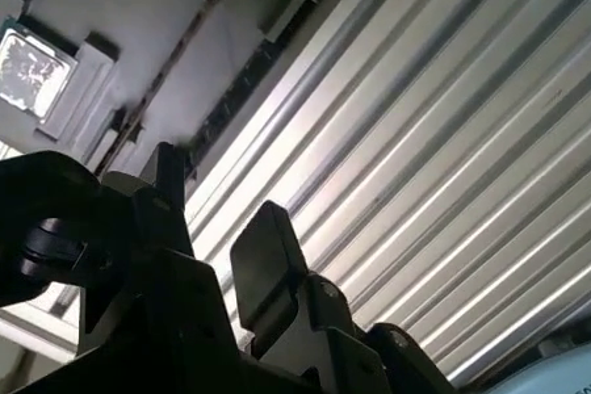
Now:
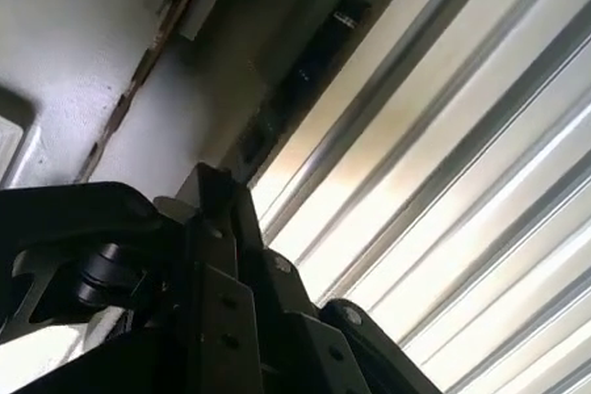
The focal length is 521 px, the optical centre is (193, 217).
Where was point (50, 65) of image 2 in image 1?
[133, 22]
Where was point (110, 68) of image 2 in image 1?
[171, 27]
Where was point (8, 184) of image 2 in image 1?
[96, 102]
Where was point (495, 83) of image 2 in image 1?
[412, 49]
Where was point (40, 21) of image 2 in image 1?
out of view
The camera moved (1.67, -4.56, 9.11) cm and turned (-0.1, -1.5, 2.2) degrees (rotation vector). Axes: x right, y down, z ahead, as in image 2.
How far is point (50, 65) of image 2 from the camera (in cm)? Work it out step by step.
In image 1: (133, 22)
Lens distortion: small
Corrected for the turn = (133, 22) rotated by (0.1, 1.5, -2.2) degrees = (139, 24)
Parallax in x = 139 - 50 = 89 px
Pixels from centre = 139 - 193 = -54 px
Depth = (focal length * move right - pixels from centre * move ahead) / parallax = (521 * 1.67 - (-54) * 9.11) / 89 = (870.07 - (-491.94)) / 89 = 1362.01 / 89 = 15.3 cm
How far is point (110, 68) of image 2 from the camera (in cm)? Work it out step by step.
In image 1: (171, 27)
Lens distortion: small
Corrected for the turn = (171, 27) rotated by (0.1, 1.5, -2.2) degrees = (177, 27)
Parallax in x = 177 - 110 = 67 px
Pixels from centre = 177 - 193 = -16 px
Depth = (focal length * move right - pixels from centre * move ahead) / parallax = (521 * 1.67 - (-16) * 9.11) / 67 = (870.07 - (-145.76)) / 67 = 1015.83 / 67 = 15.2 cm
